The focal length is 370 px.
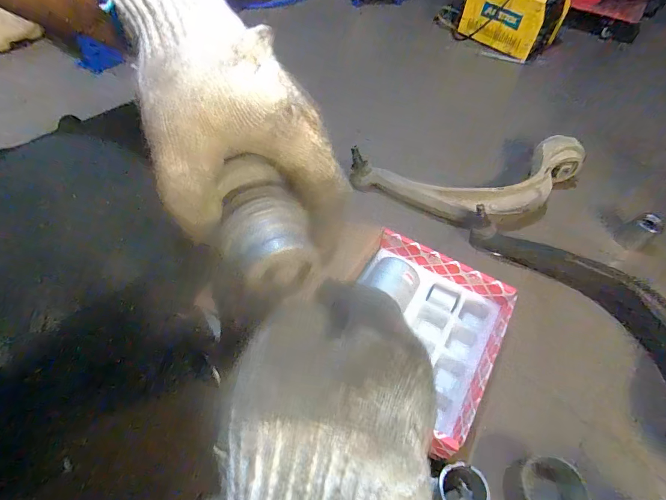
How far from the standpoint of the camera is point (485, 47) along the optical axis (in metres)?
1.187

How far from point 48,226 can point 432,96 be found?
1074 millimetres

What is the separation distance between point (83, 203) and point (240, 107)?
19.6 centimetres

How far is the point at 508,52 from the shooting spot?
1175 millimetres

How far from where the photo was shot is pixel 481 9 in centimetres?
116.9

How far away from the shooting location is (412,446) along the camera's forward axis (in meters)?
0.124

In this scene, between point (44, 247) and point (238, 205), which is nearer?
point (238, 205)

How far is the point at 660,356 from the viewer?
579 millimetres

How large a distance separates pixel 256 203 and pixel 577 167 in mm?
816

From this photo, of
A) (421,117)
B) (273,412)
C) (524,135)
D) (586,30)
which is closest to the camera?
(273,412)

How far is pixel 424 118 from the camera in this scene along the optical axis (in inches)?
42.98

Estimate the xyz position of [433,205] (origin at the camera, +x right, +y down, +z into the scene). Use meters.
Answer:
(0.196, -0.086, 0.724)

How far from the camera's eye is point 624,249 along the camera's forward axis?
732 millimetres

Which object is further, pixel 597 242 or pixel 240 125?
pixel 597 242

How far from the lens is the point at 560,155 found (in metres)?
0.753

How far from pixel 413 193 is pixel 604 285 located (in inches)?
14.11

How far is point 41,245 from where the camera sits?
27.8cm

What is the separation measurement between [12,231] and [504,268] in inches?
27.72

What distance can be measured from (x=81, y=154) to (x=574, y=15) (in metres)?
1.557

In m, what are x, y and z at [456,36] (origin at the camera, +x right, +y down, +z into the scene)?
(0.406, -0.701, 1.226)

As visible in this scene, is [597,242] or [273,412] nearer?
[273,412]

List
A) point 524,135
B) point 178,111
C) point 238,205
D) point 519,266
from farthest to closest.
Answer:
point 524,135 > point 519,266 > point 238,205 > point 178,111

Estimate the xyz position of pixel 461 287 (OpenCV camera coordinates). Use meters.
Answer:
(0.202, 0.059, 0.586)
